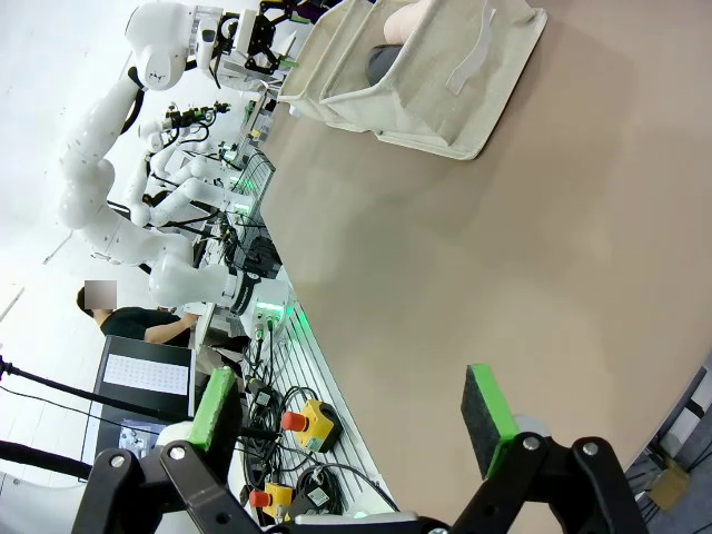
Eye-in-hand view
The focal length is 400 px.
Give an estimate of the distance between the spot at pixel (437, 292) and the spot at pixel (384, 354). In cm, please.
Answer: 9.9 cm
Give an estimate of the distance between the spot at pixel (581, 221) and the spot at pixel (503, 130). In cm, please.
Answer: 15.4 cm
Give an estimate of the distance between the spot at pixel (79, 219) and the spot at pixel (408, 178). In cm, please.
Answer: 80.5 cm
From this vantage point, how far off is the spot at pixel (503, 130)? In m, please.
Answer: 0.387 m
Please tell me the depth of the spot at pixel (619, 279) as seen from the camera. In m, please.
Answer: 0.241 m
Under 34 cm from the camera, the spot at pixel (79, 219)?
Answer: No
